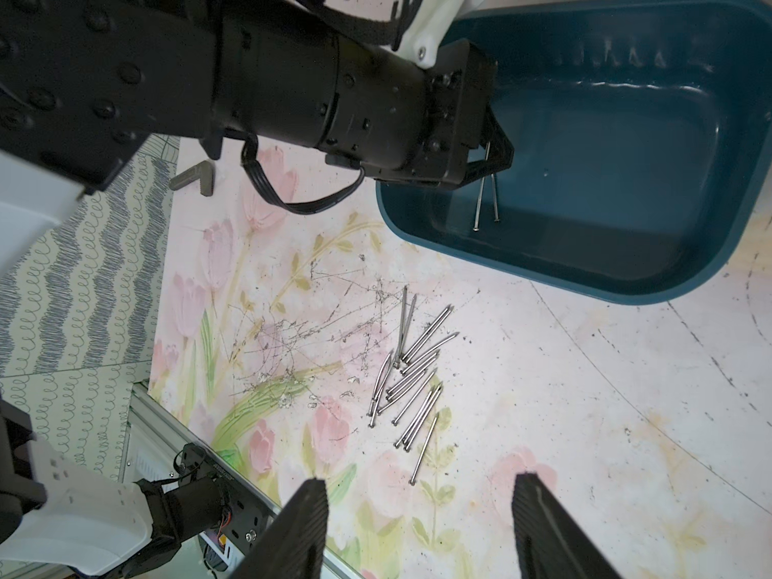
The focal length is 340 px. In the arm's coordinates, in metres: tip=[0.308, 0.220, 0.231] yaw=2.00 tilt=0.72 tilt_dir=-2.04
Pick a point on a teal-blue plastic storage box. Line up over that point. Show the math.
Teal-blue plastic storage box: pixel (763, 159)
Going straight down, the gripper lands at: (544, 385)
Offset right in the picture ≈ 0.120 m
Offset up in the picture ≈ 0.123 m
Picture right, in the arm's axes = (cos(yaw), sin(yaw)) = (cos(2.00), sin(2.00)) = (-0.416, 0.909)
Picture up, in the arm's axes = (-sin(yaw), cos(yaw)) = (-0.909, -0.416)
Move = offset right · picture right + offset up · picture up = 0.120 · (-0.416, 0.909) + 0.123 · (-0.909, -0.416) = (-0.162, 0.058) m
Goal = tip + move = (0.308, 0.220) + (-0.162, 0.058) = (0.146, 0.278) m
Distance to move = √((-0.162)² + 0.058²) = 0.172 m
Already lined up (within 0.02 m)? 0.172 ≥ 0.02, so no
